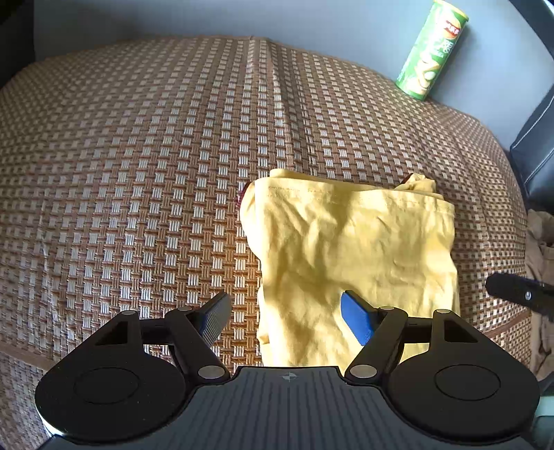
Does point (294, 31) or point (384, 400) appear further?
point (294, 31)

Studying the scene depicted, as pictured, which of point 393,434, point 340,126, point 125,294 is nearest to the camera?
point 393,434

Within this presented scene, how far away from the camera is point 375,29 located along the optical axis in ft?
1.10

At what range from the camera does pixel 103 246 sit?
0.695ft

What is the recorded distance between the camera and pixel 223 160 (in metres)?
0.27

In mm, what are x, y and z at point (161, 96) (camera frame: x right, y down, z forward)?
(-162, -184, 271)

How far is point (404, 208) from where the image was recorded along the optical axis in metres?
0.24

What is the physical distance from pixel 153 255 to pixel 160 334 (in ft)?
0.52

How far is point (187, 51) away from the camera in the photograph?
0.31 metres

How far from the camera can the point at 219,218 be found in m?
0.25

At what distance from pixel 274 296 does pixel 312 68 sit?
0.37 meters

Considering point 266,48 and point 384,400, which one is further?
point 266,48

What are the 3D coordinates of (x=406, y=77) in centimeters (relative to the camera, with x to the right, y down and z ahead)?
(23.4, -31.2, 38.9)

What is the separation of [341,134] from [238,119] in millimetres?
137

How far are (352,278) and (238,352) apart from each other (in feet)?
0.40

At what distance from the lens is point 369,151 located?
32.0cm

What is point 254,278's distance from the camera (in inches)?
9.32

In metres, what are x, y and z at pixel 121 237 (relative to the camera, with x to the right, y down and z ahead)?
(-0.162, -0.001, 0.218)

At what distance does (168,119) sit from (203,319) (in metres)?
0.26

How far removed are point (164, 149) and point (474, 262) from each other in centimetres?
43.4

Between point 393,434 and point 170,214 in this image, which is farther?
point 170,214

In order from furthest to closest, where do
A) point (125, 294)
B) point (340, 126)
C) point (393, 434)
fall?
1. point (340, 126)
2. point (125, 294)
3. point (393, 434)

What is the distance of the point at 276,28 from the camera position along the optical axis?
13.56 inches
